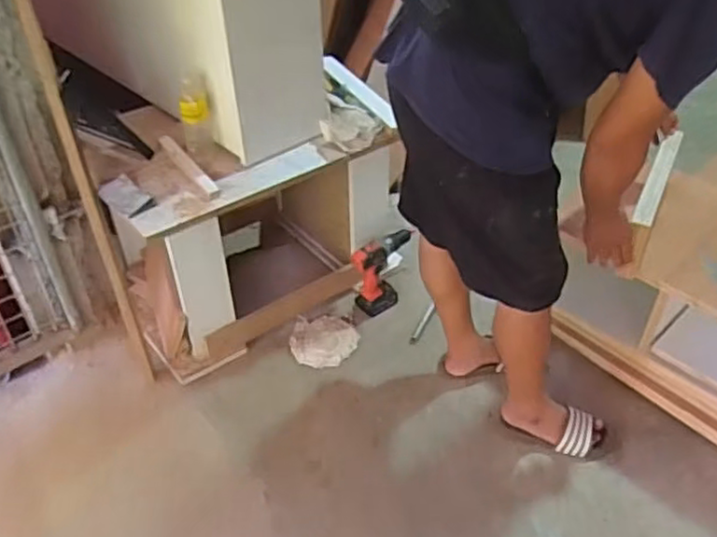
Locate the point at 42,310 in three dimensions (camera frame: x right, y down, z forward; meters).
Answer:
(-0.800, 0.108, 1.755)

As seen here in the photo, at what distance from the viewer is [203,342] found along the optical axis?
1.72 metres

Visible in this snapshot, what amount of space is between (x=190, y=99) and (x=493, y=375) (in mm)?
998

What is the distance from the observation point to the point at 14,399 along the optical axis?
73.00 inches

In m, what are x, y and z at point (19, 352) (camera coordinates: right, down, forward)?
(-0.861, 0.215, 1.761)

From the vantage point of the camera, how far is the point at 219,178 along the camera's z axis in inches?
63.35

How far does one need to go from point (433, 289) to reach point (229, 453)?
1.992ft

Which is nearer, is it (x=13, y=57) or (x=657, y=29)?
(x=657, y=29)

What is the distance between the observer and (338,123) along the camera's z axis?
167.6cm

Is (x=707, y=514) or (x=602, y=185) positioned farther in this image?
(x=707, y=514)

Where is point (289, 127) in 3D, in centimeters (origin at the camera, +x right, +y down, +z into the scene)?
(-17.1, -35.4, 171.3)

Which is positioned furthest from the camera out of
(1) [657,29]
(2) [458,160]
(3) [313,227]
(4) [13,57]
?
(3) [313,227]

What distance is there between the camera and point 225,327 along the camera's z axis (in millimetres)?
1742

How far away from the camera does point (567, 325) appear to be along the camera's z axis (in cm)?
173.2

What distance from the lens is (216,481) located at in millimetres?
1535

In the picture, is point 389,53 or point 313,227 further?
point 313,227

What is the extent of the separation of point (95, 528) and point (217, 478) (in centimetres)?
29.5

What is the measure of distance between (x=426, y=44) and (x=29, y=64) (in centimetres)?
89.1

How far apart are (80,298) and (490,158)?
3.894 ft

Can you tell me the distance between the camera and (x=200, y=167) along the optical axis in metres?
1.60

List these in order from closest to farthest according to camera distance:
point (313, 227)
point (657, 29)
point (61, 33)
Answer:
point (657, 29) < point (61, 33) < point (313, 227)

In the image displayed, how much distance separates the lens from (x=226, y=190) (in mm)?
1548

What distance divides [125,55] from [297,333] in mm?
844
